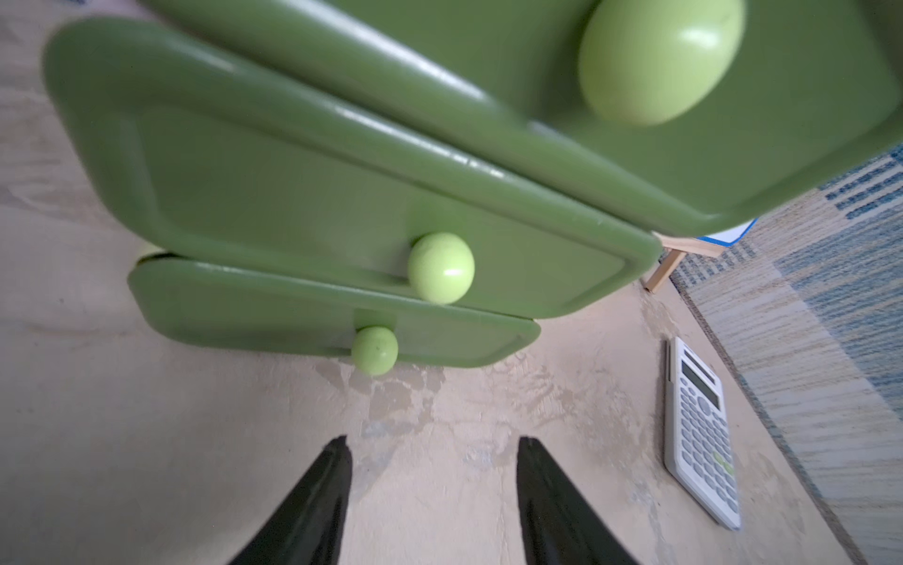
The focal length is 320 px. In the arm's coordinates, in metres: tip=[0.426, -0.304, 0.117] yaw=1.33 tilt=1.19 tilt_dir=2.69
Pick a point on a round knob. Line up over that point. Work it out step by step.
Round knob: pixel (440, 262)
Going straight down, the gripper lands at: (349, 489)
Offset right in the picture ≈ -0.013 m (as if seen from straight overhead; perspective puts the point's pixel right of the landing spot)
Offset up in the picture ≈ 0.046 m
Picture right, in the arm's axes = (cos(yaw), sin(yaw)) = (cos(1.33), sin(1.33)) = (0.238, 0.971)
Picture up, in the arm's axes = (-sin(yaw), cos(yaw)) = (-0.971, 0.238)
Move = offset right × picture right + offset up × picture up = -0.013 × (0.238, 0.971) + 0.046 × (-0.971, 0.238) = (-0.048, -0.002) m
New position = tip + move = (0.426, -0.304) + (-0.048, -0.002) = (0.378, -0.306) m
Length of the move = √((-0.048)² + (-0.002)²) = 0.048 m
Lined up before the move (within 0.02 m)? 0.048 ≥ 0.02, so no
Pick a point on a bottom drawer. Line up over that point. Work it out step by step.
Bottom drawer: pixel (208, 304)
Going straight down, the gripper lands at: (349, 489)
Offset right in the picture ≈ -0.081 m
Offset up in the picture ≈ 0.049 m
Picture right, in the arm's axes = (cos(yaw), sin(yaw)) = (cos(1.33), sin(1.33)) = (0.238, 0.971)
Picture up, in the arm's axes = (-sin(yaw), cos(yaw)) = (-0.971, 0.238)
Move = offset right × picture right + offset up × picture up = -0.081 × (0.238, 0.971) + 0.049 × (-0.971, 0.238) = (-0.067, -0.067) m
New position = tip + move = (0.426, -0.304) + (-0.067, -0.067) = (0.359, -0.371) m
Length of the move = √((-0.067)² + (-0.067)²) = 0.095 m
Lined up before the move (within 0.02 m)? 0.095 ≥ 0.02, so no
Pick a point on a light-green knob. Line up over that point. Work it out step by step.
Light-green knob: pixel (374, 348)
Going straight down, the gripper lands at: (349, 489)
Offset right in the picture ≈ -0.012 m (as if seen from straight overhead; perspective puts the point's pixel right of the landing spot)
Offset up in the picture ≈ 0.049 m
Picture right, in the arm's axes = (cos(yaw), sin(yaw)) = (cos(1.33), sin(1.33)) = (0.238, 0.971)
Picture up, in the arm's axes = (-sin(yaw), cos(yaw)) = (-0.971, 0.238)
Move = offset right × picture right + offset up × picture up = -0.012 × (0.238, 0.971) + 0.049 × (-0.971, 0.238) = (-0.050, 0.000) m
New position = tip + move = (0.426, -0.304) + (-0.050, 0.000) = (0.376, -0.304) m
Length of the move = √((-0.050)² + 0.000²) = 0.050 m
Lined up before the move (within 0.02 m)? 0.050 ≥ 0.02, so no
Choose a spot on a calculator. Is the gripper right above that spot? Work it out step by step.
Calculator: pixel (697, 436)
Going straight down, the gripper lands at: (349, 489)
Offset right in the picture ≈ 0.323 m
Offset up in the picture ≈ 0.052 m
Picture right, in the arm's axes = (cos(yaw), sin(yaw)) = (cos(1.33), sin(1.33)) = (0.238, 0.971)
Picture up, in the arm's axes = (-sin(yaw), cos(yaw)) = (-0.971, 0.238)
Move = offset right × picture right + offset up × picture up = 0.323 × (0.238, 0.971) + 0.052 × (-0.971, 0.238) = (0.026, 0.326) m
New position = tip + move = (0.426, -0.304) + (0.026, 0.326) = (0.452, 0.022) m
Length of the move = √(0.026² + 0.326²) = 0.327 m
Lined up (within 0.02 m)? 0.327 ≥ 0.02, so no
